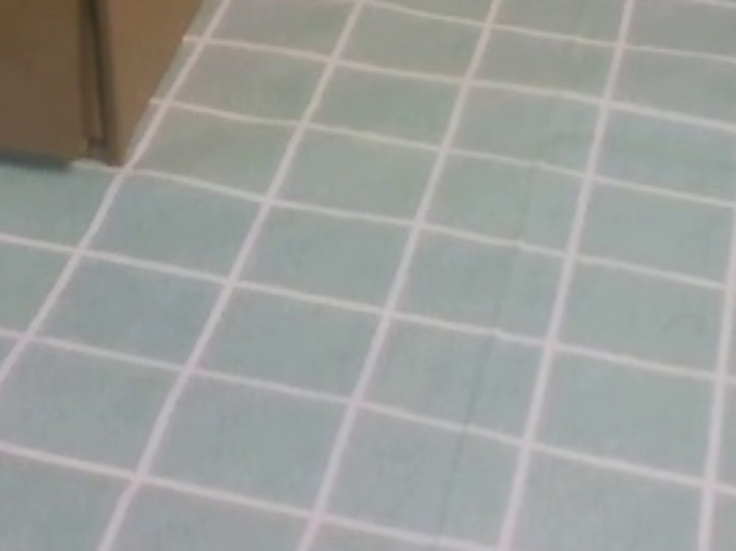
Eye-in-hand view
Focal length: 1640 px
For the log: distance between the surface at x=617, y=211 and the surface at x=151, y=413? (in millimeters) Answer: 168 millimeters
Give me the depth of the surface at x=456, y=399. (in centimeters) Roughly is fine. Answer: 46 centimeters
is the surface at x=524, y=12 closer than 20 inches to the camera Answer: No
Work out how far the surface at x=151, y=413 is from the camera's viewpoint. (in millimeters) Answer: 452 millimeters
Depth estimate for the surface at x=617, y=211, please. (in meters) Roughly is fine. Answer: 0.53 meters
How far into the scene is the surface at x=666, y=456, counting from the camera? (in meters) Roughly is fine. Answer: 0.45 meters
